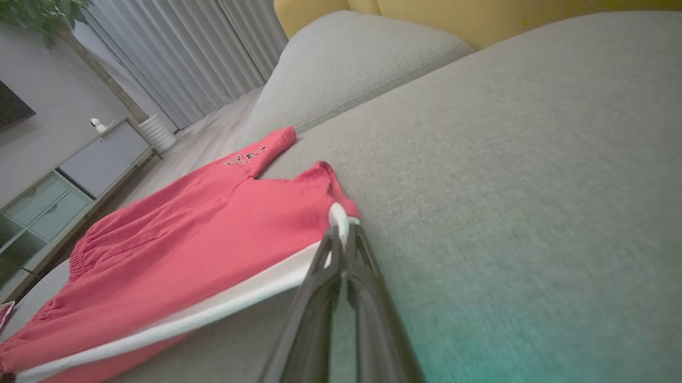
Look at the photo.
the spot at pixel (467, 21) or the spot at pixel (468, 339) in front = spot at pixel (468, 339)
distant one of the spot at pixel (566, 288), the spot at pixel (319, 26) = spot at pixel (319, 26)
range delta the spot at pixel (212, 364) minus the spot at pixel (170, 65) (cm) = -297
